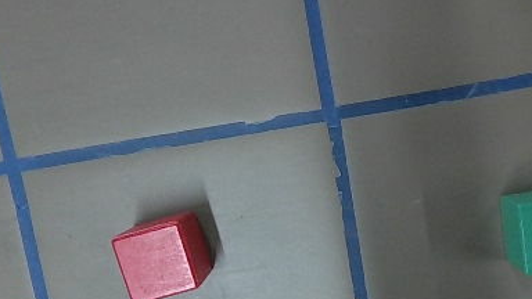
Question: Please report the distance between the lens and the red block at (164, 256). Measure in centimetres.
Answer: 43.5 centimetres

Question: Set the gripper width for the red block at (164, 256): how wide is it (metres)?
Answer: 0.063 metres

